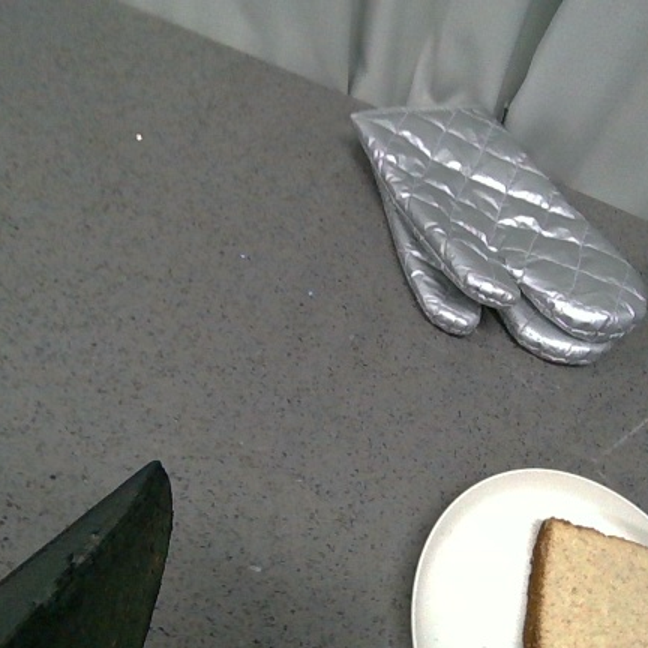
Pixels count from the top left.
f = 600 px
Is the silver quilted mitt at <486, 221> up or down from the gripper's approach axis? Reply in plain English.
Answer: For pointing at the silver quilted mitt at <486, 221>, the required vertical shift in the gripper's own frame is down.
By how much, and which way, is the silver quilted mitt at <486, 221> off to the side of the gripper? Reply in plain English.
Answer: For the silver quilted mitt at <486, 221>: 9.4 cm right.
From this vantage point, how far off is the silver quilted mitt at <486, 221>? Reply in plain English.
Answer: 47.9 cm or so.
